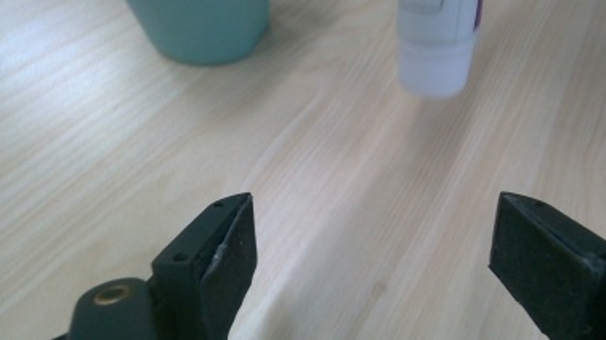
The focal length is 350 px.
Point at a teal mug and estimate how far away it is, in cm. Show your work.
Location: (206, 32)
Edges: (146, 32), (262, 32)
Apparent size = 262 - 146 = 116 px
Real size ~ 6.2 cm
Depth = focal length * real size / apparent size = 350 * 6.2 / 116 = 18.7 cm
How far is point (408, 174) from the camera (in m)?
0.173
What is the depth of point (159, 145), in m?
0.169
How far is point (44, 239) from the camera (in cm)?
14.2
